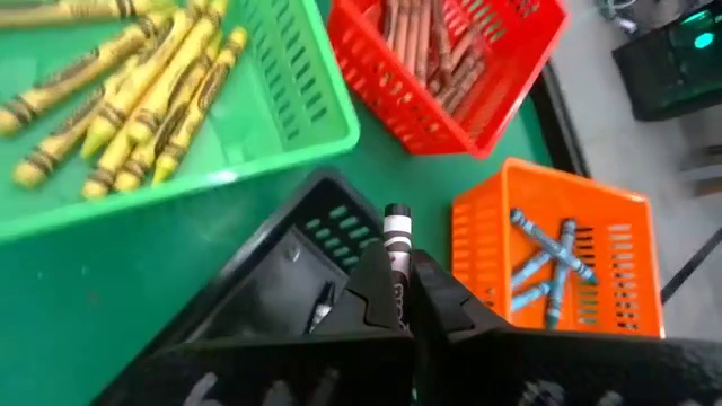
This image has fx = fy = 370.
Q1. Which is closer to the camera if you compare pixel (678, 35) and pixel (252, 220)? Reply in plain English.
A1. Pixel (252, 220), I think.

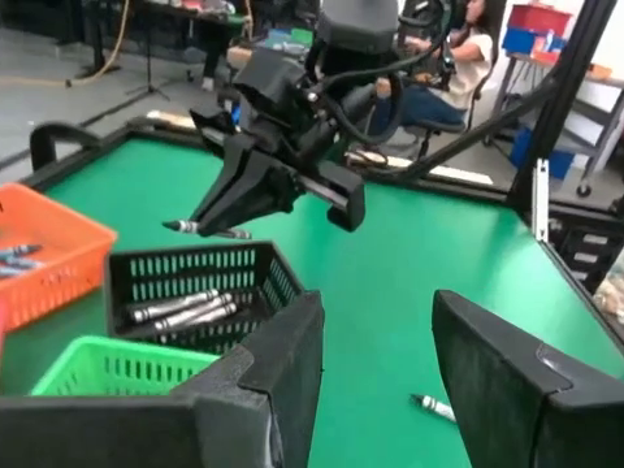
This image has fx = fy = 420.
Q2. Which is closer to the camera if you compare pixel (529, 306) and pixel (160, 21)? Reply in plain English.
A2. Pixel (529, 306), I think.

